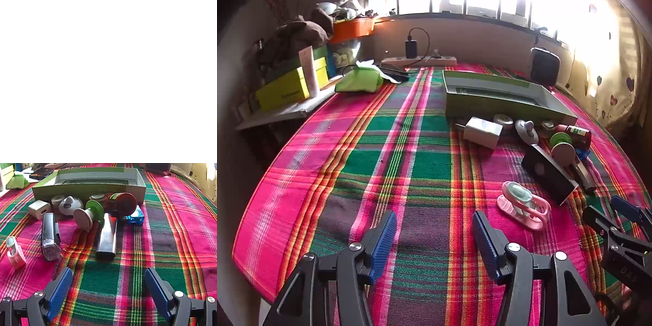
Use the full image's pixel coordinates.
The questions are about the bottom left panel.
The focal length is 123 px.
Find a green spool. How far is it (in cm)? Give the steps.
Location: (95, 209)
Opposite edges: (89, 200), (101, 219)
Span in pixels = √((101 − 89)² + (219 − 200)²) = 22 px
Actual span ≈ 3.3 cm
Depth = focal length × actual span ÷ span in pixels = 123 × 3.3 ÷ 22 = 18.4 cm
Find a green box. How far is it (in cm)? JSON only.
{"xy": [88, 189], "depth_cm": 21.4}
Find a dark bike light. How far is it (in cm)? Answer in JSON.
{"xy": [49, 236], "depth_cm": 12.5}
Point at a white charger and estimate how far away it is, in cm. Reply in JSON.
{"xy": [39, 209], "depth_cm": 18.1}
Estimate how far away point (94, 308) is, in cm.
9.6
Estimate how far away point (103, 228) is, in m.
0.158
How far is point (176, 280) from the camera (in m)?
0.113
